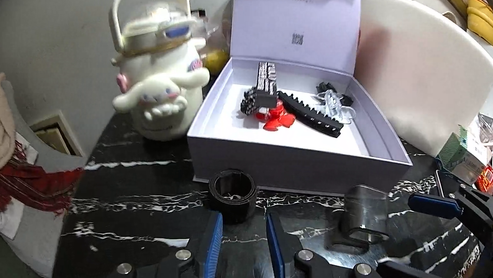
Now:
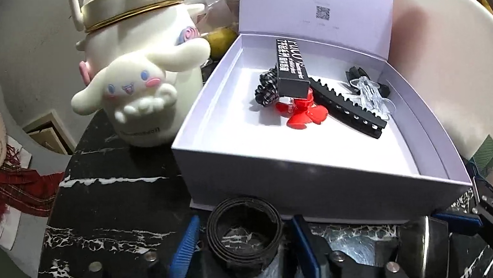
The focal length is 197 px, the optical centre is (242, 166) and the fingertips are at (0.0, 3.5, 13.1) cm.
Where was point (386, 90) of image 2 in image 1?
[349, 100]
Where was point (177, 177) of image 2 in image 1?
[184, 161]
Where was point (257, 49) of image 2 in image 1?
[243, 70]
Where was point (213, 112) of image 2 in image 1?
[211, 116]
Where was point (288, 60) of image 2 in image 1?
[264, 81]
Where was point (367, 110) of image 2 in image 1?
[328, 117]
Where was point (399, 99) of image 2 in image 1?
[359, 107]
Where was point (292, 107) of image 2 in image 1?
[267, 115]
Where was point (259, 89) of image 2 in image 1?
[243, 102]
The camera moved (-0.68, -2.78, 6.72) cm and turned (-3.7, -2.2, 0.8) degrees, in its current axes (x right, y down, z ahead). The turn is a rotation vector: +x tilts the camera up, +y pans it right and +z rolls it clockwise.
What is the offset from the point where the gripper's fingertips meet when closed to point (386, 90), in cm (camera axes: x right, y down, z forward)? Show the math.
In image 1: (349, 100)
Lens distortion: too large to triangulate
Estimated depth: about 19.8 cm
Right of the camera: about 19.5 cm
Down from the camera: about -10.3 cm
Offset = (right, down, depth) - fingertips = (19.5, -10.3, 19.8) - (0.0, 3.5, 13.1) = (19.5, -13.8, 6.7) cm
Would the fingertips close on that exact spot? no
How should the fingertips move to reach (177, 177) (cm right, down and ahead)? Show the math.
In image 1: (184, 161)
Lens distortion: small
Without the rotation = (184, 161) rotated by (3.7, 2.2, -0.8) degrees = (192, 149)
Shift in y = 149 - 177 = -28 px
Pixels from centre = 149 - 166 = -17 px
Depth = (focal length * move down - pixels from centre * move ahead) / shift = (197 * (-2.78) - (-17) * 6.72) / (-28) = (-547.66 - (-114.24)) / (-28) = -433.42 / (-28) = 15.5 cm
Right of the camera: about -5.3 cm
Down from the camera: about 0.8 cm
Offset = (right, down, depth) - fingertips = (-5.3, 0.8, 15.5) - (0.0, 3.5, 13.1) = (-5.3, -2.7, 2.4) cm
Would the fingertips close on that exact spot? no
